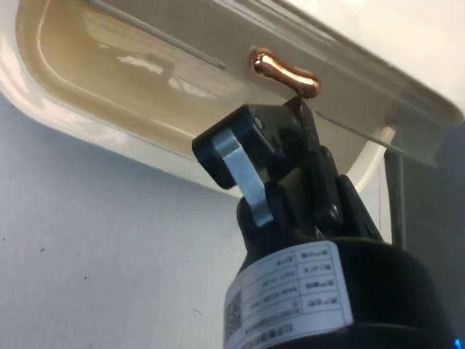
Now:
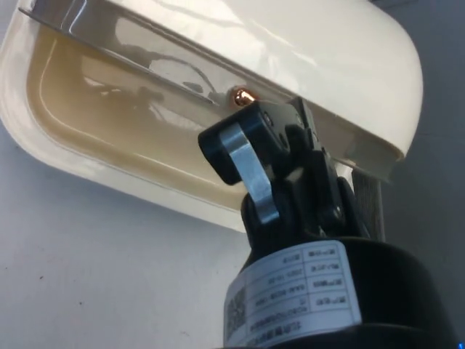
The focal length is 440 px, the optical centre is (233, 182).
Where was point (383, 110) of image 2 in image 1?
[445, 62]
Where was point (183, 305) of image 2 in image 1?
[198, 283]
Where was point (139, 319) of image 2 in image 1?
[152, 297]
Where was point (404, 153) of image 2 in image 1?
[463, 116]
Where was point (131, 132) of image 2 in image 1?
[141, 94]
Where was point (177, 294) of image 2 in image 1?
[192, 271]
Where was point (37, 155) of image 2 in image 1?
[35, 116]
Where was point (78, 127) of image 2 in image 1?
[84, 88]
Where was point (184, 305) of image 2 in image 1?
[200, 282]
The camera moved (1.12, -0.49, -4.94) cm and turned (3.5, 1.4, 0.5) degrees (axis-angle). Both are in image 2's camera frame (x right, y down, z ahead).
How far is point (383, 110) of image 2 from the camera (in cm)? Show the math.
Match in image 1: (445, 62)
Lens distortion: small
Corrected for the turn = (445, 62) rotated by (-3.5, -1.4, -0.5) degrees = (428, 90)
Parallax in x = 428 - 383 = 45 px
Pixels from centre = 428 - 233 = 195 px
Depth = (focal length × move right - pixels from centre × move ahead) / parallax = (440 × 1.12 - 195 × (-4.94)) / 45 = (492.8 - (-963.3)) / 45 = 1456.1 / 45 = 32.4 cm
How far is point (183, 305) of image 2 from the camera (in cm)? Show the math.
Match in image 1: (198, 283)
Lens distortion: small
Corrected for the turn = (198, 283) rotated by (-3.5, -1.4, -0.5) degrees = (188, 312)
Parallax in y = 312 - 305 = 7 px, too small to triangulate
Estimated depth ≈ 60.0 cm
